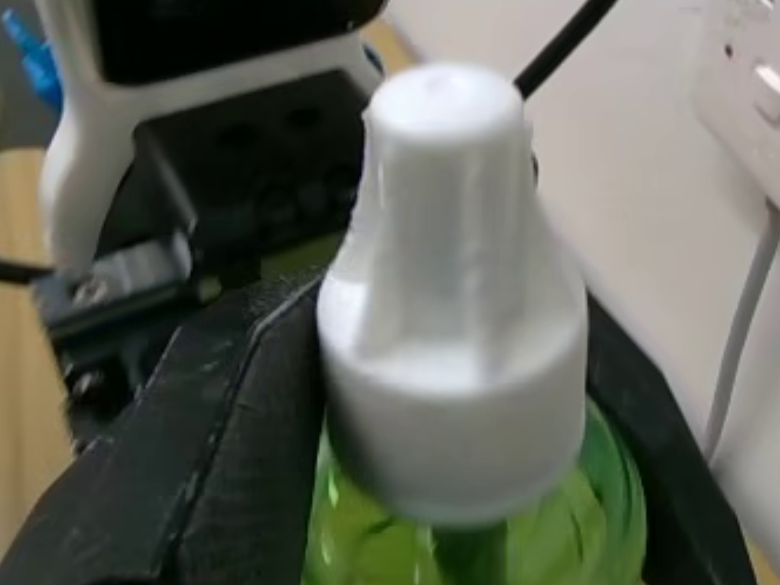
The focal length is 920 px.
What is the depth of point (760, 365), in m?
0.367
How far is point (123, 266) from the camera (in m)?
0.148
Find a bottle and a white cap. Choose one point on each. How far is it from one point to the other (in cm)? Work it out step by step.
Bottle: pixel (473, 553), depth: about 10.3 cm
White cap: pixel (454, 294), depth: about 8.9 cm
Difference across the image: about 3.0 cm
Depth difference = 10.3 - 8.9 = 1.4 cm
Distance = sqrt(difference across the image^2 + depth difference^2) = sqrt(3.0^2 + 1.4^2) = 3.3 cm
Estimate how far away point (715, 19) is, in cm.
28.8
